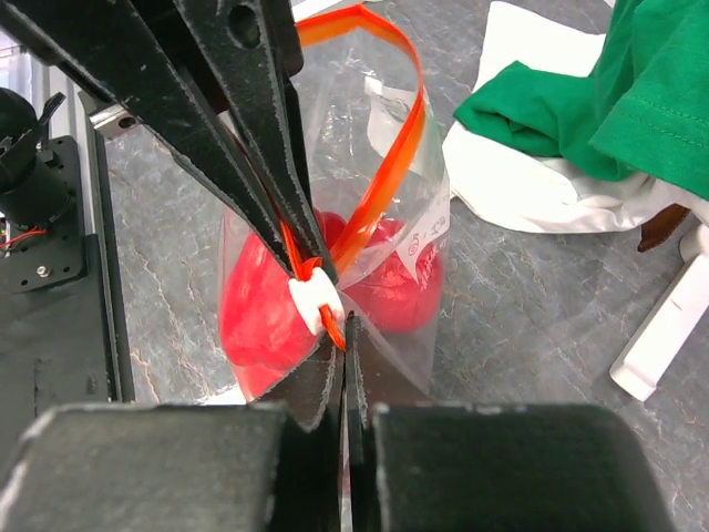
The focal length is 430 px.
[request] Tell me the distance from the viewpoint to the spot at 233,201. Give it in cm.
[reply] The depth is 11.9 centimetres.
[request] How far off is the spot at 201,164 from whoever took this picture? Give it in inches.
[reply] 4.4 inches.
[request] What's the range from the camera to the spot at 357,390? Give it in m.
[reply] Estimated at 0.086 metres.
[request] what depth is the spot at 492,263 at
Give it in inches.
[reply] Roughly 16.5 inches from the viewpoint.
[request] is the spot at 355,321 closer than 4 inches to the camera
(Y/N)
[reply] N
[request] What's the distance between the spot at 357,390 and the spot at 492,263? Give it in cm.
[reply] It comes to 36.2 centimetres.
